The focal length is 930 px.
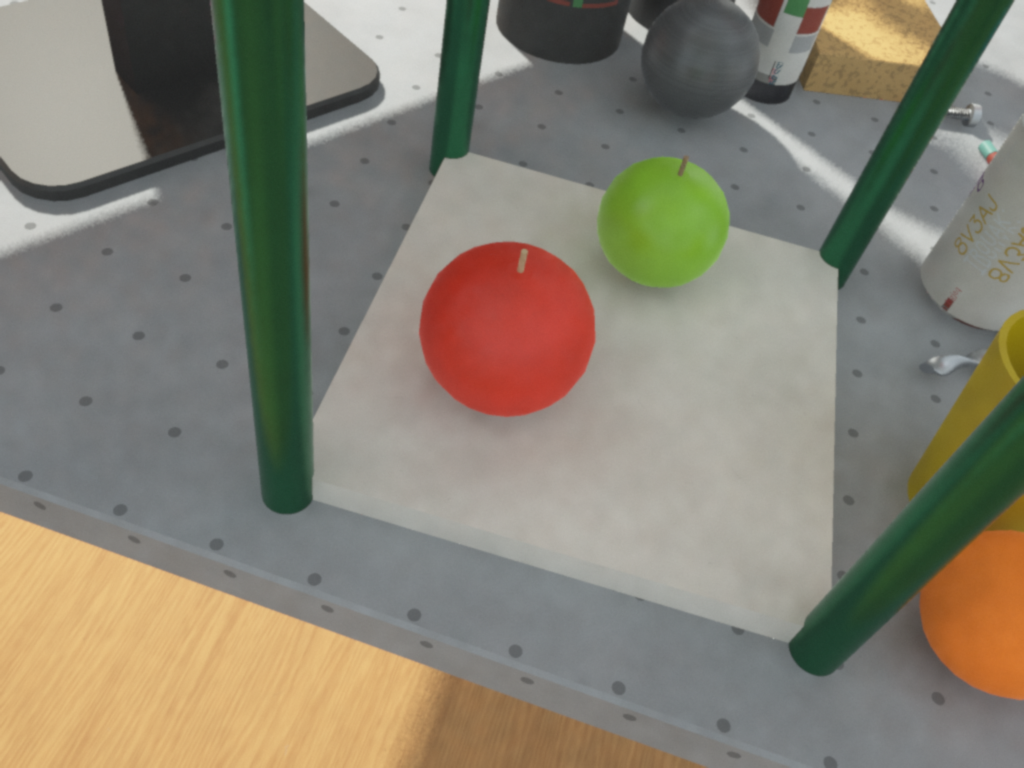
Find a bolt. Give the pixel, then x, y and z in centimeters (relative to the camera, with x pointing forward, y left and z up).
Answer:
(966, 114), at (63.4, -31.1, 18.4)

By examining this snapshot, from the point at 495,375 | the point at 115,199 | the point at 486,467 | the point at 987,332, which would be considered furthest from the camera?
the point at 987,332

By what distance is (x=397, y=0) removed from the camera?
633 mm

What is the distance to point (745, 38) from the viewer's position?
545 millimetres

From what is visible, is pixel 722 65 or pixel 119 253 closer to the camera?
pixel 119 253

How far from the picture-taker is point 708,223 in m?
0.427

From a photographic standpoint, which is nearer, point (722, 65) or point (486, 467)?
point (486, 467)

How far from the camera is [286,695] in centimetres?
104.4

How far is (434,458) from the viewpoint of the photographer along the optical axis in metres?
0.381

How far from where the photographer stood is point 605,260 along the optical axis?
47.4cm

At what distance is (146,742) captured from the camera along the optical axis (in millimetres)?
990

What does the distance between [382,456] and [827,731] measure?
0.201 meters

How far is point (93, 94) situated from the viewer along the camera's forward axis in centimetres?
50.5

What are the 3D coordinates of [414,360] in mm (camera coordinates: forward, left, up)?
(413, 43, 10)

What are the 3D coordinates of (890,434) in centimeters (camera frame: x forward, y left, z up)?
(44.9, -18.4, -2.4)

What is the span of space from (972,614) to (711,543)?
97 millimetres

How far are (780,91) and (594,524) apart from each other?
1.239ft

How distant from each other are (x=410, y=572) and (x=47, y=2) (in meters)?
0.427
